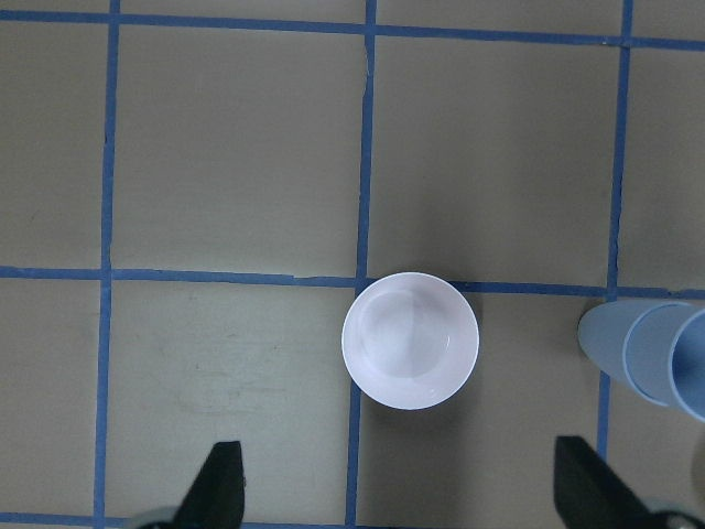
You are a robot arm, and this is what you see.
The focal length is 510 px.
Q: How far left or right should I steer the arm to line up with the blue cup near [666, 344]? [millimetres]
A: 195 to the right
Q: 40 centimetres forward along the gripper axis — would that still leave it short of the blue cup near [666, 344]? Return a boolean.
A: False
